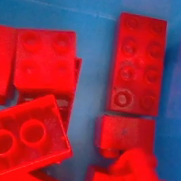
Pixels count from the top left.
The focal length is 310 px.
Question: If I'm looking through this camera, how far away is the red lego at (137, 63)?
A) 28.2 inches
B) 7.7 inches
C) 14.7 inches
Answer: B

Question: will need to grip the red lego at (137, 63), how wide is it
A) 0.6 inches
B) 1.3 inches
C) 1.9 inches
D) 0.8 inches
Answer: B

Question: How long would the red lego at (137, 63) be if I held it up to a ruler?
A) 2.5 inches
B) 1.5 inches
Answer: A

